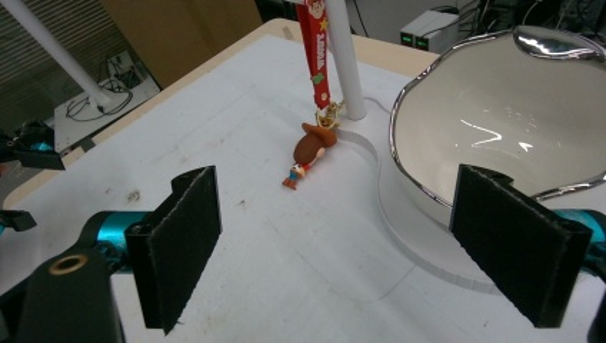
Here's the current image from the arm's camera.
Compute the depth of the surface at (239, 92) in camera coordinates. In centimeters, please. About 46.8 cm.
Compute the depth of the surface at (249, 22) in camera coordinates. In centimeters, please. About 184.3 cm.
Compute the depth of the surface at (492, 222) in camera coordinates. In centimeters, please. About 8.2 cm.
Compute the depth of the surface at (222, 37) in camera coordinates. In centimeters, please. About 181.1 cm.
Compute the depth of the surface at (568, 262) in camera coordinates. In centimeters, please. About 6.3 cm.
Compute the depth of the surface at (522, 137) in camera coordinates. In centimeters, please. About 22.6 cm.
